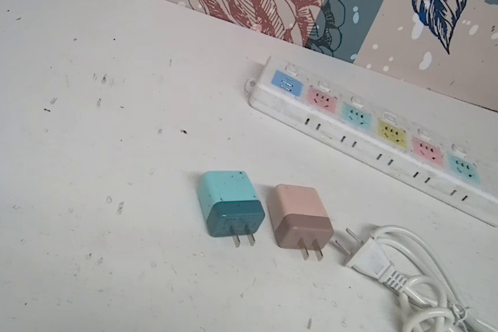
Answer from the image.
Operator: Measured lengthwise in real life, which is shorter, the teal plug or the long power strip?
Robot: The teal plug.
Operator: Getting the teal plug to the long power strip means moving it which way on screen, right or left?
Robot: Right.
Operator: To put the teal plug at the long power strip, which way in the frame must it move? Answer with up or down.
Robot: Up.
